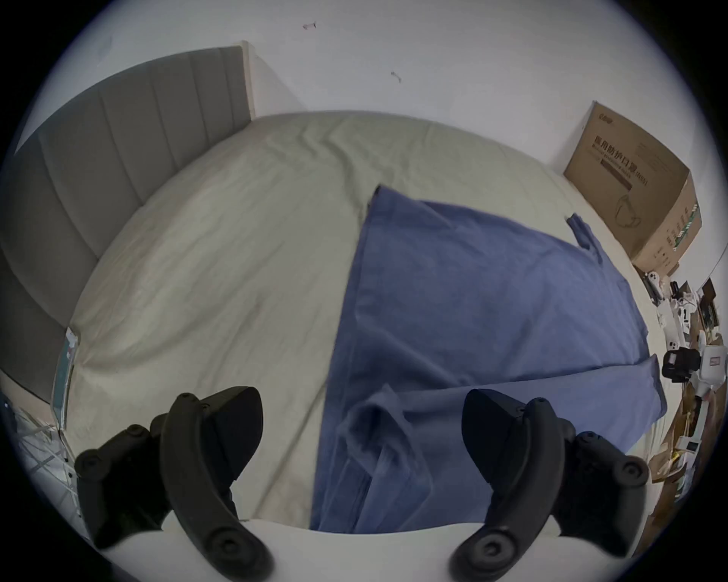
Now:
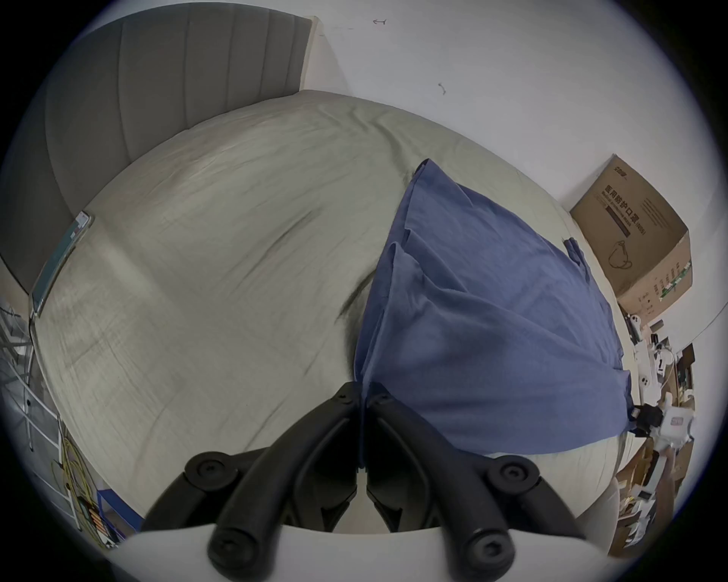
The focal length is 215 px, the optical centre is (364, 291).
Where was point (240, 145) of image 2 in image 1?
[183, 224]
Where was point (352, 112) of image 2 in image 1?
[302, 134]
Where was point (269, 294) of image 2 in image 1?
hidden
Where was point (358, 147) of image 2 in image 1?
[305, 185]
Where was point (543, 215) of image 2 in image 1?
[537, 193]
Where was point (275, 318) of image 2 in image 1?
hidden
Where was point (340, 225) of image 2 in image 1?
[283, 321]
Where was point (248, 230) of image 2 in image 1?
[197, 351]
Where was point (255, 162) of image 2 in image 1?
[195, 248]
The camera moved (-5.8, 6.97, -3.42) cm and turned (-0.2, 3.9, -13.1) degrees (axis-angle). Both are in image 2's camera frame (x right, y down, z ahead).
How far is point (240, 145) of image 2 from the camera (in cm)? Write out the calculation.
Same point in image 1: (183, 224)
Lens distortion: too large to triangulate
Depth by eye ~ 24.9 cm
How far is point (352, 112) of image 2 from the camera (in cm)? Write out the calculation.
Same point in image 1: (302, 134)
Lens distortion: too large to triangulate
Depth by eye ~ 45.8 cm
